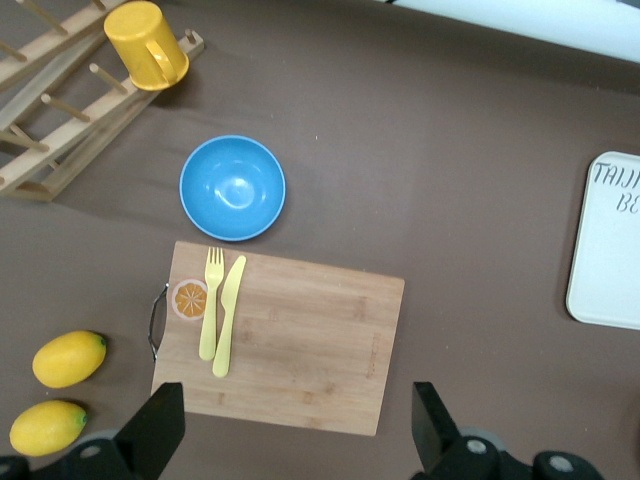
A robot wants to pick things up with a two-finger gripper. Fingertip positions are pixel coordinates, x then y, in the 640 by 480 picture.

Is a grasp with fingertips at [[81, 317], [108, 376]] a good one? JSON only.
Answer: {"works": false, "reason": "slips"}

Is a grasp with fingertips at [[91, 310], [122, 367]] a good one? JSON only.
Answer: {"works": false, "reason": "slips"}

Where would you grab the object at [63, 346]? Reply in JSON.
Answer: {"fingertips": [[55, 329], [92, 383]]}

